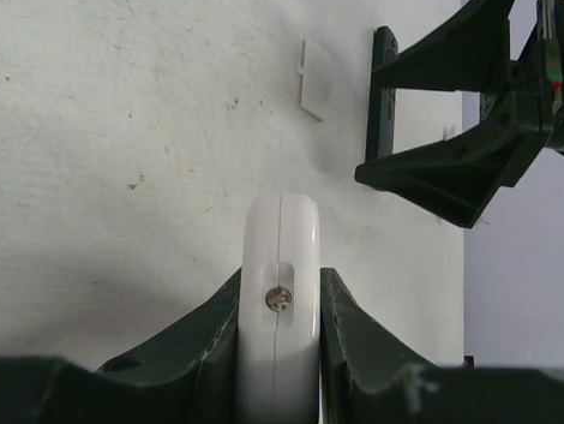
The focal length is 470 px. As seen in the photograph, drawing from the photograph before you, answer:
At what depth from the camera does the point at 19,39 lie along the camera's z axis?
0.514 ft

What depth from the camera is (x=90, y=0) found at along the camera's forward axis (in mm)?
179

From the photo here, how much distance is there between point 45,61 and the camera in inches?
6.44

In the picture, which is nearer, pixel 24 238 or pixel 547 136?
pixel 24 238

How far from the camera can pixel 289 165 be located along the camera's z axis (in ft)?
0.984

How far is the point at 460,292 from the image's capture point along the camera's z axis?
0.750m

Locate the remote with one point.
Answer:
[280,243]

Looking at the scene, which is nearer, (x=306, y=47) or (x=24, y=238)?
(x=24, y=238)

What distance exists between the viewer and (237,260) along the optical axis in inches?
9.88

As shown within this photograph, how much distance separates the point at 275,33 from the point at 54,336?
209mm

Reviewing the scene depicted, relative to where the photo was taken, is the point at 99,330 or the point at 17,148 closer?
the point at 17,148

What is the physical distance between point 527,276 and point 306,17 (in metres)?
0.608

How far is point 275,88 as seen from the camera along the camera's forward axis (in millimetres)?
288

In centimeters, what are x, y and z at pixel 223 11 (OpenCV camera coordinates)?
(-3.0, -10.3, 24.7)

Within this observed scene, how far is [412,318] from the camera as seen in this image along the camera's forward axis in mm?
521

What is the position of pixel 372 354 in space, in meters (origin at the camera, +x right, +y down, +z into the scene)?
(0.015, 0.024, 0.077)

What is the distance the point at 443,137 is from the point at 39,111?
1.952 feet
